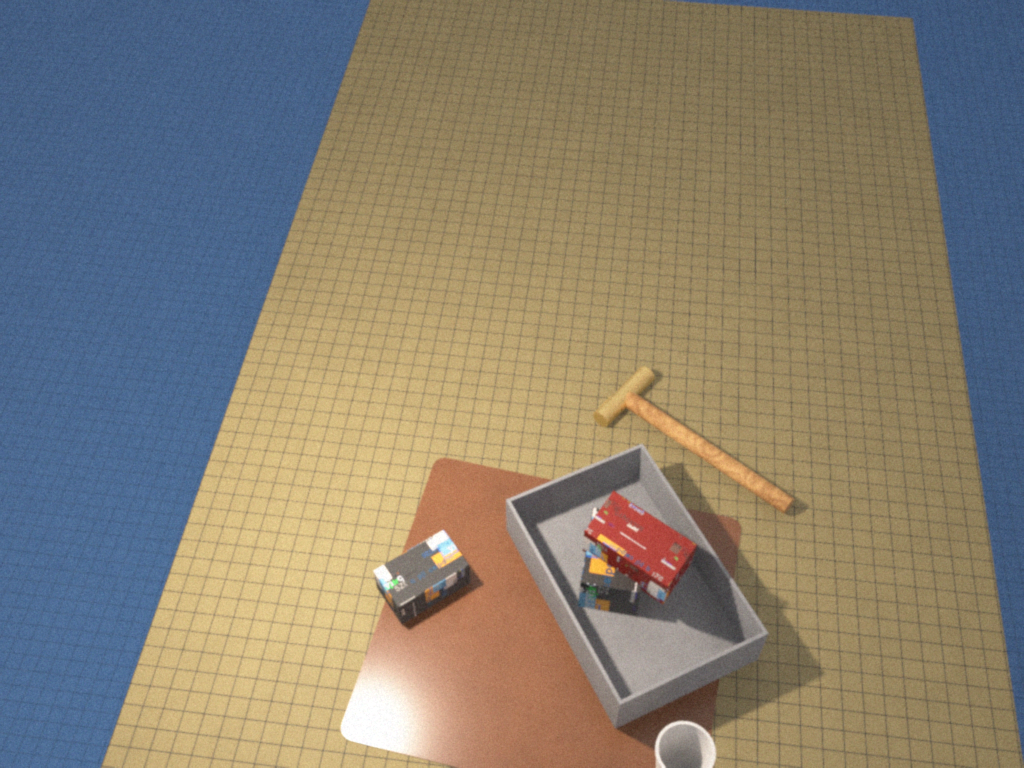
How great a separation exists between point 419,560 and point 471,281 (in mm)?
526

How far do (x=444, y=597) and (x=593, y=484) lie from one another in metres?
0.249

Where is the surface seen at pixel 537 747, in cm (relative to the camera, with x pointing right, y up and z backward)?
(3.0, -42.6, -130.7)

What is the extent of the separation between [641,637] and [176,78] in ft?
7.865

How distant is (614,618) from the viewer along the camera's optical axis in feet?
4.602

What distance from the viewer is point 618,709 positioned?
1.273 meters

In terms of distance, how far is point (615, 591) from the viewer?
136.1 cm

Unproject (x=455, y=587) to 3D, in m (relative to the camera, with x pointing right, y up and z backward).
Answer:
(-0.072, -0.259, -1.419)

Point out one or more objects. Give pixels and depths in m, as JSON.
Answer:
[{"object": "box", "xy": [422, 576], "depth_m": 1.389}]

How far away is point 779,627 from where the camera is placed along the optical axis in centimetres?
139.9

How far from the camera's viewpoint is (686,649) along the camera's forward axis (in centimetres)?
137.7

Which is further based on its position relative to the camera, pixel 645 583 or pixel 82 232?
pixel 82 232

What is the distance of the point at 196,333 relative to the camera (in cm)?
258.2

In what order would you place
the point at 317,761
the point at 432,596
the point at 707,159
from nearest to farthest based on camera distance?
the point at 317,761, the point at 432,596, the point at 707,159

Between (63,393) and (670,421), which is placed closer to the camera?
(670,421)

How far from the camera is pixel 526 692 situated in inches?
53.05

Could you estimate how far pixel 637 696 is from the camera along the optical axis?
4.156 ft

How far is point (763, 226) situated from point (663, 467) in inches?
20.15
